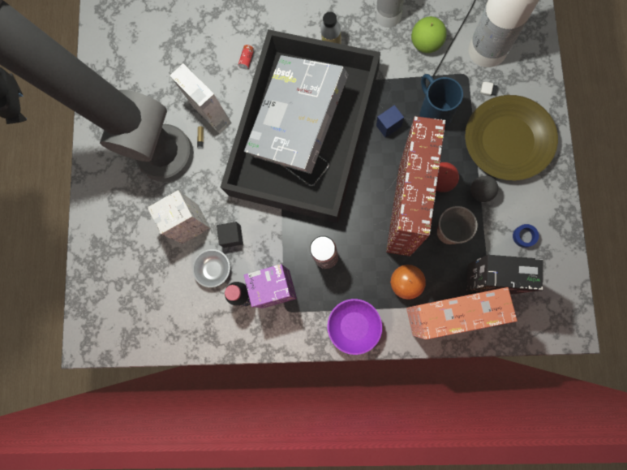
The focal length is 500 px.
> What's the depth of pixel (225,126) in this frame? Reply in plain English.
The distance from the camera to pixel (225,126) is 1153 mm.
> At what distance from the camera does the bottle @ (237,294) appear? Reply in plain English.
The range from the camera to the bottle @ (237,294) is 982 mm.
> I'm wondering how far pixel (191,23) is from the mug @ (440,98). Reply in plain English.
As the crow flies, the mug @ (440,98) to pixel (191,23) is 634 mm.
